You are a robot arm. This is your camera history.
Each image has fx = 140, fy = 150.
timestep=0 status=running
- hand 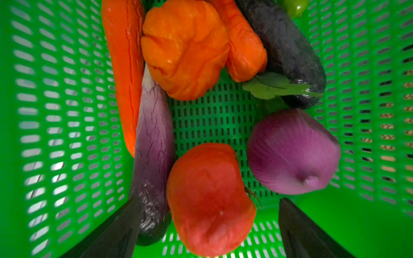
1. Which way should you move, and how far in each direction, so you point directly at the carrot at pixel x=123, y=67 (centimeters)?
left 7.4, then up 7.3
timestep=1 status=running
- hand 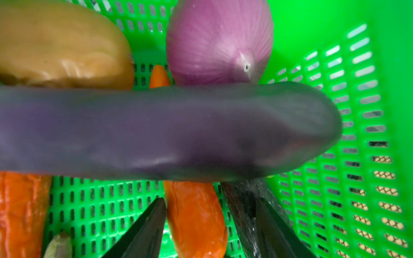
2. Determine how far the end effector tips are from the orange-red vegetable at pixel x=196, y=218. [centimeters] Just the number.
1.2
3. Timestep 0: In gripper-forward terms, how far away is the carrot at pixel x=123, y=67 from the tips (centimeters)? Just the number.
7.4
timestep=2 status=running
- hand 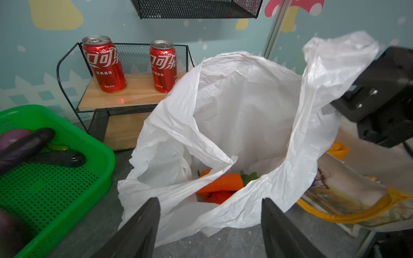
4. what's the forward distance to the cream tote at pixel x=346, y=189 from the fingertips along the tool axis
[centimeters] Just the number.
15.7
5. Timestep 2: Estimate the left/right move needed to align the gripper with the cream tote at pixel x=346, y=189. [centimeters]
right 30.3
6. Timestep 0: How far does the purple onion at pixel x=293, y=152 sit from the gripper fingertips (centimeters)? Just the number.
7.1
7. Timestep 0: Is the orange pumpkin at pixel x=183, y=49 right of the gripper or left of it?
left
